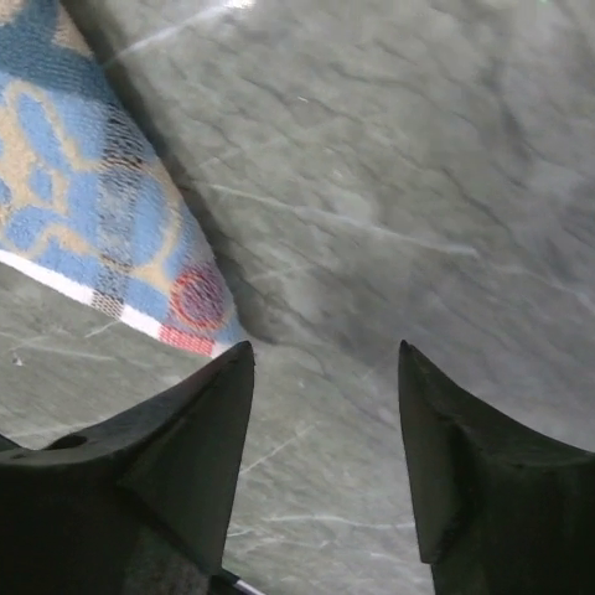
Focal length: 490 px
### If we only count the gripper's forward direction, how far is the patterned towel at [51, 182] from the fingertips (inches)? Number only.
1.4

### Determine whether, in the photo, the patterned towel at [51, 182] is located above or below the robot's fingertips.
above

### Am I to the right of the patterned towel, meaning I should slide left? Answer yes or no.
yes

